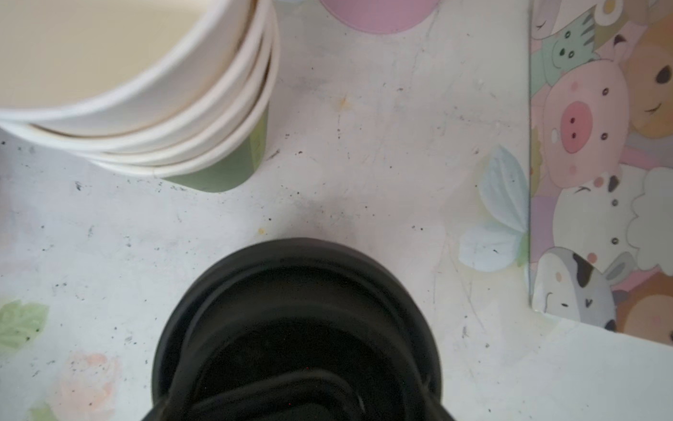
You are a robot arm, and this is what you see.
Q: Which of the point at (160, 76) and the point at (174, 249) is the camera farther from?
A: point at (174, 249)
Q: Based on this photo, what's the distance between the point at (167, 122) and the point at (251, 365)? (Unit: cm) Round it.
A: 6
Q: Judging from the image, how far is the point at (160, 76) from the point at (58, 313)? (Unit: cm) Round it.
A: 22
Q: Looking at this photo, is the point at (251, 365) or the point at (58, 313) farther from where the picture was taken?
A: point at (58, 313)
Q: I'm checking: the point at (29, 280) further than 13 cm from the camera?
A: yes
